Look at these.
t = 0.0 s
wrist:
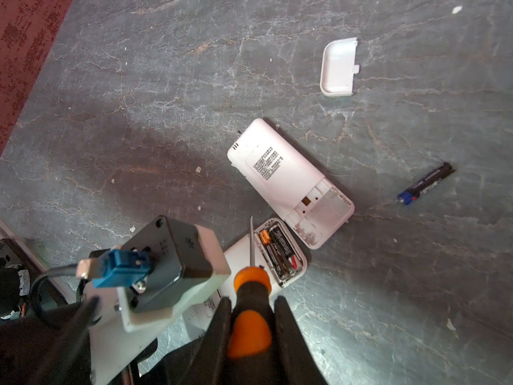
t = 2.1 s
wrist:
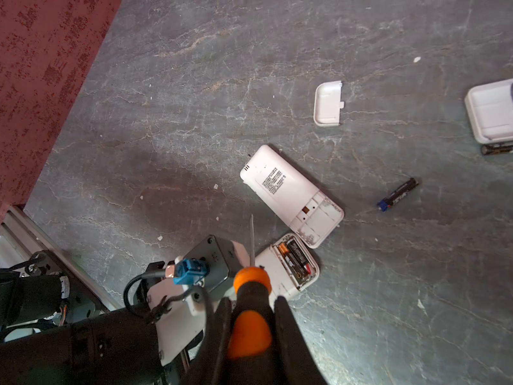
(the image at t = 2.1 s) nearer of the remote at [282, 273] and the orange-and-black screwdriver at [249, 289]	the orange-and-black screwdriver
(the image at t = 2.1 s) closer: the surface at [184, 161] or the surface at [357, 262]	the surface at [357, 262]
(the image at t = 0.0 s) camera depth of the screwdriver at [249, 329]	6.8 cm
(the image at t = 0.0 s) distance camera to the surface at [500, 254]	16.2 cm
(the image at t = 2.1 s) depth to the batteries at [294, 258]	24.1 cm
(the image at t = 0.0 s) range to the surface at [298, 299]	20.0 cm
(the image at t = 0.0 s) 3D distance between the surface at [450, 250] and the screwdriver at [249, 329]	18.1 cm
